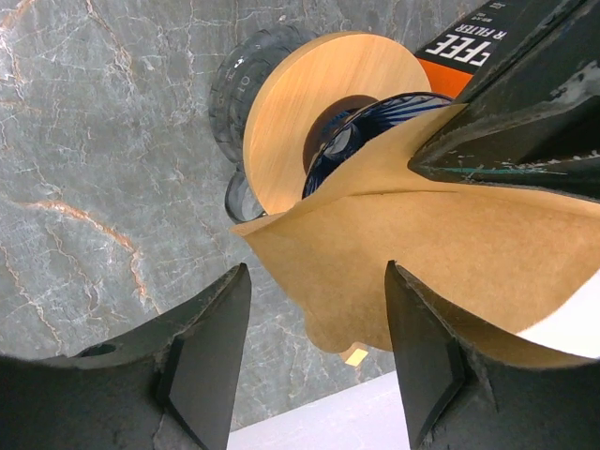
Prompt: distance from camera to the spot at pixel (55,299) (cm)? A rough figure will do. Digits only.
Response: 32

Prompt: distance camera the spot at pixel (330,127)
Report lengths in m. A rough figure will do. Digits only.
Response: 0.21

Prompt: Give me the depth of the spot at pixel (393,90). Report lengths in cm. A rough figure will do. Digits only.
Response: 22

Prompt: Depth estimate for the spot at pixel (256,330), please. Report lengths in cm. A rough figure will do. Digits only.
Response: 43

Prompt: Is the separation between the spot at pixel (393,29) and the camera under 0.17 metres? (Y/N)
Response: N.

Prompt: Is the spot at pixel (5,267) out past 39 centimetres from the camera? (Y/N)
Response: N.

